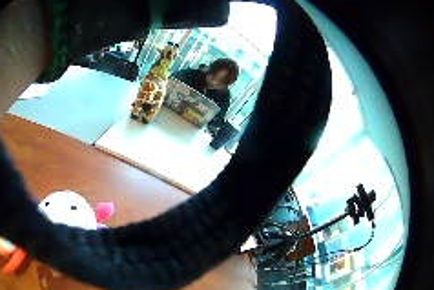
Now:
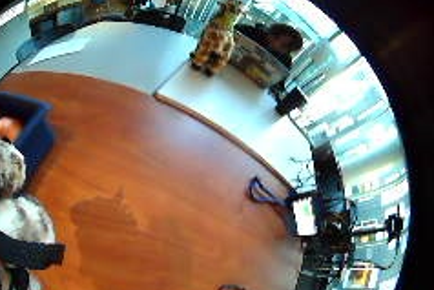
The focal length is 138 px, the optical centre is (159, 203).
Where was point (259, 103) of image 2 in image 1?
[194, 141]
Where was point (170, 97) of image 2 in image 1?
[106, 146]
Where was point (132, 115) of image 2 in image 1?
[73, 163]
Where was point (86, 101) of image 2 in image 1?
[38, 148]
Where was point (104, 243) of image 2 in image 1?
[44, 271]
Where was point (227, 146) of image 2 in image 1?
[156, 185]
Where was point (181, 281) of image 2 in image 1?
out of view
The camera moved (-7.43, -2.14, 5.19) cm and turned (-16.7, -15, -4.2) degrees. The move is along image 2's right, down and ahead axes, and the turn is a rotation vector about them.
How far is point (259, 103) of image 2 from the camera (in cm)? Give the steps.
Same point in image 1: (194, 141)
Lens distortion: too large to triangulate
Depth ≈ 40.5 cm
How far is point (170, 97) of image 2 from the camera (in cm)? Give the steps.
Same point in image 1: (106, 146)
Lens distortion: too large to triangulate
Depth ≈ 29.8 cm
